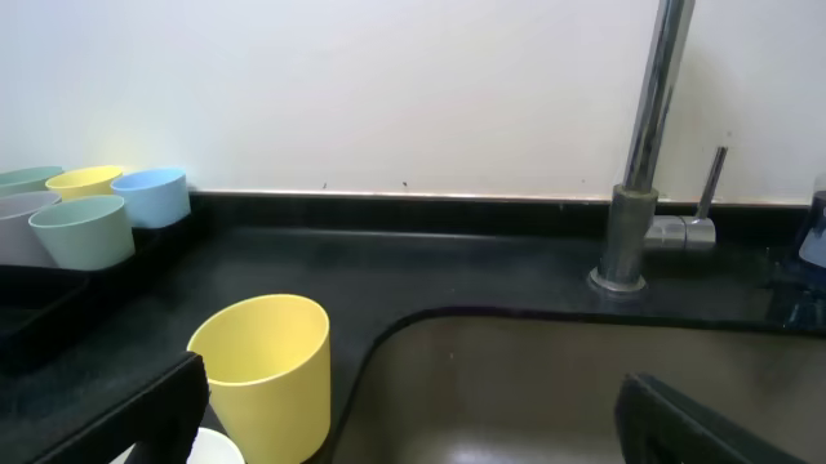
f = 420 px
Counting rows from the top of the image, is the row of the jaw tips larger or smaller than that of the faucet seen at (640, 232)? Larger.
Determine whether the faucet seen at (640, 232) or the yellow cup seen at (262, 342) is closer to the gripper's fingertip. The yellow cup.
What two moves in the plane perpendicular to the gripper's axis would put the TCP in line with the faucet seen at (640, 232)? 7.7 inches right / 3.8 inches down.
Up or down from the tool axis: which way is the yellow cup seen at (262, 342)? Down.
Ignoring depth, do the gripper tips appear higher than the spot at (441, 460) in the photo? Yes.
